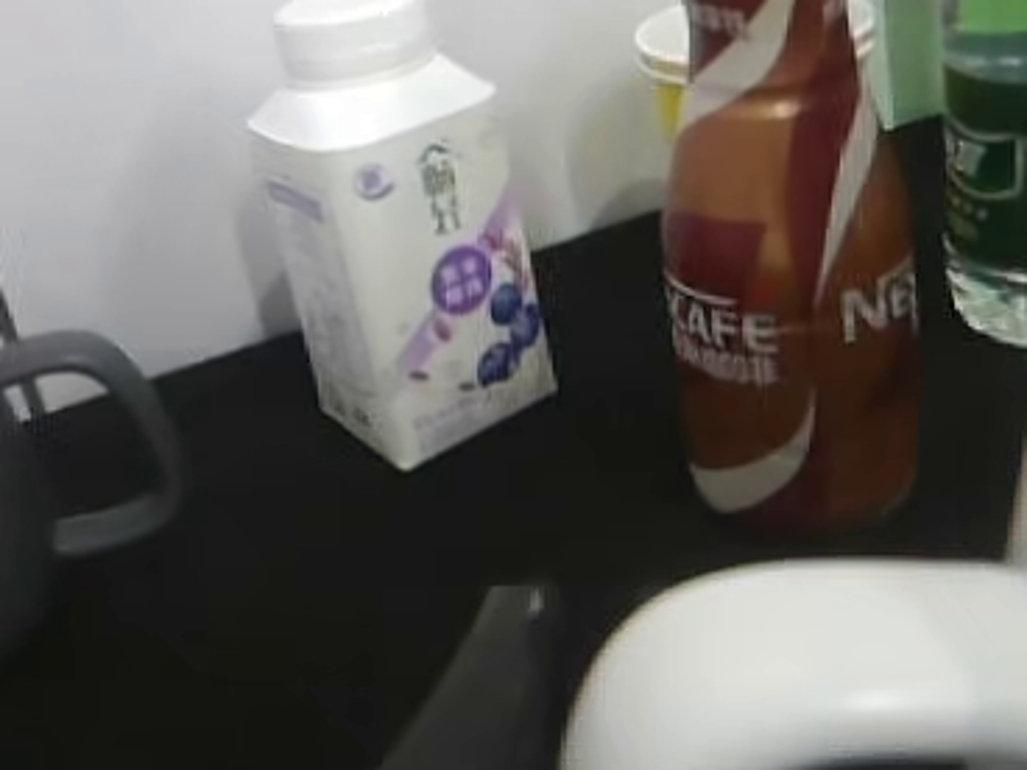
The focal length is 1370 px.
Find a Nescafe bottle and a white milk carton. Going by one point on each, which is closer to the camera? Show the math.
Nescafe bottle: pixel (793, 308), depth ≈ 29.5 cm
White milk carton: pixel (403, 238), depth ≈ 35.6 cm
Depths: 29.5 < 35.6
Answer: Nescafe bottle
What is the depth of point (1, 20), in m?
0.395
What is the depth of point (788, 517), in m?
0.316
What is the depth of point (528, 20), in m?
0.471
